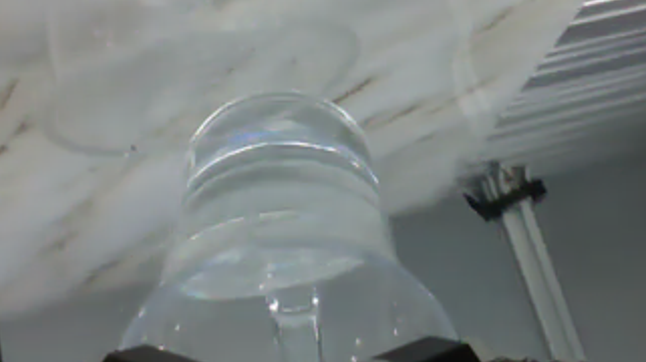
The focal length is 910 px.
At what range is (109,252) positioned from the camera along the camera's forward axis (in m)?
0.737

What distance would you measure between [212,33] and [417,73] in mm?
166

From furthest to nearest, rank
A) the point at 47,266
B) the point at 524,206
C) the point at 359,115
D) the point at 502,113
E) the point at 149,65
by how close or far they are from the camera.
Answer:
1. the point at 524,206
2. the point at 47,266
3. the point at 502,113
4. the point at 359,115
5. the point at 149,65

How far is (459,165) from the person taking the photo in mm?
784

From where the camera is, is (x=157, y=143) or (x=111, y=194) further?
(x=111, y=194)

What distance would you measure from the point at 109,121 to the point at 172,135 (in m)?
0.053

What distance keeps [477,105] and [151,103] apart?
0.256m

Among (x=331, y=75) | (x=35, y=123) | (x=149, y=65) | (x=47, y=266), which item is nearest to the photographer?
(x=149, y=65)

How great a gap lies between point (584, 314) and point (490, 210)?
171mm

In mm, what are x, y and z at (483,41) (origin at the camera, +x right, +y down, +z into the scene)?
(89, -78, 501)

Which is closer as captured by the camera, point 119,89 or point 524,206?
point 119,89

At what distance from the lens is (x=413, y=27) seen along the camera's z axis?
1.484ft

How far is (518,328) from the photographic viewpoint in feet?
3.019

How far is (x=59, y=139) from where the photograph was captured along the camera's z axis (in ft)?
1.538

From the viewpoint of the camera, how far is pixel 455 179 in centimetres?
83.2

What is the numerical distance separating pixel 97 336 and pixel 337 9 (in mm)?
604

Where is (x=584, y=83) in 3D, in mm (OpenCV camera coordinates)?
(186, -69, 646)

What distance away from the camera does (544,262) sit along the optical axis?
0.877m

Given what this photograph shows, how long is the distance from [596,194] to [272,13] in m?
0.658

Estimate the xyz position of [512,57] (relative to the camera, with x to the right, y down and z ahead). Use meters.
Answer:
(0.114, -0.074, 0.543)

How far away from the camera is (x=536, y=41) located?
1.729 ft

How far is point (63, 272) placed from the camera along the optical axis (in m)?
0.762

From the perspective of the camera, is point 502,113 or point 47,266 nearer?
point 502,113
